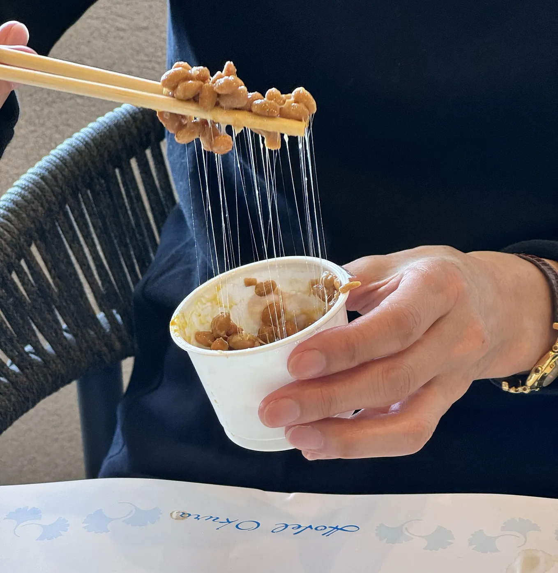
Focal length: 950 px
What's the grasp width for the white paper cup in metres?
0.072
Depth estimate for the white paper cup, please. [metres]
0.350
